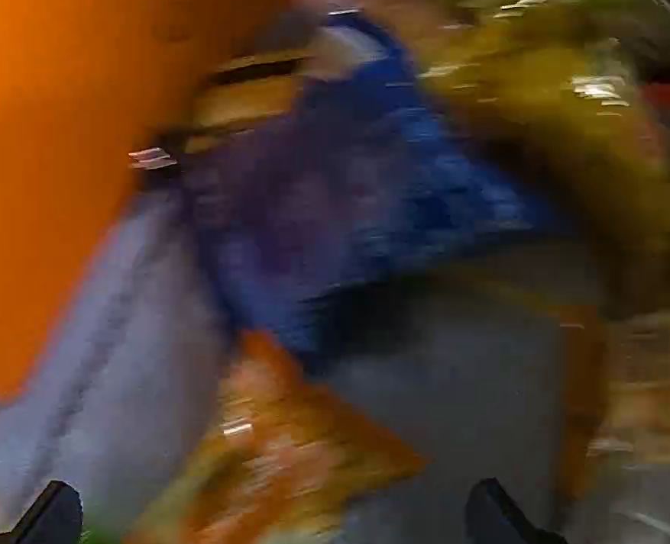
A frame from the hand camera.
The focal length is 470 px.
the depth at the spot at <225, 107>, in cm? Approx. 16.8 cm.
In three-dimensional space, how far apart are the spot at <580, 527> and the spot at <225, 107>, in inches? Approx. 7.0 in.
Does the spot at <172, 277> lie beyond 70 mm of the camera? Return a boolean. True
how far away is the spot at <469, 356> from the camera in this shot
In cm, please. Approx. 11.9 cm.
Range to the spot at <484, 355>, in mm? Approx. 119 mm.
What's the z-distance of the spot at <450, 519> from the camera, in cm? Approx. 9.9 cm.
